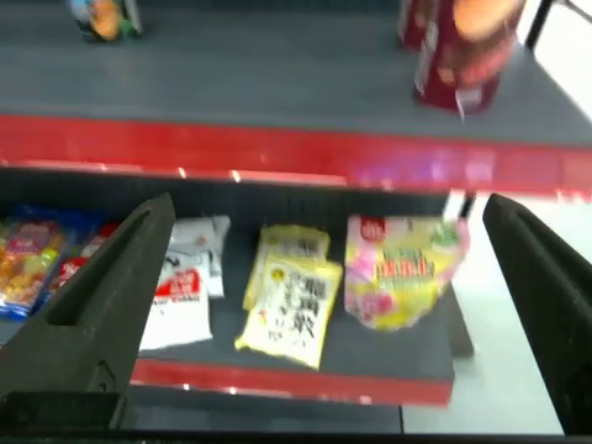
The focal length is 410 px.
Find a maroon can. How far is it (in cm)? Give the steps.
Location: (471, 31)
Opposite edges: (423, 39), (507, 62)
Apparent size = √((507 - 423)² + (62 - 39)²) = 87 px
True size ≈ 6.5 cm
Depth = focal length · true size / apparent size = 410 · 6.5 / 87 = 30.6 cm
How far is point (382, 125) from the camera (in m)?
0.315
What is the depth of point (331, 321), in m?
0.680
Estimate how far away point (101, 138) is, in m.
0.320
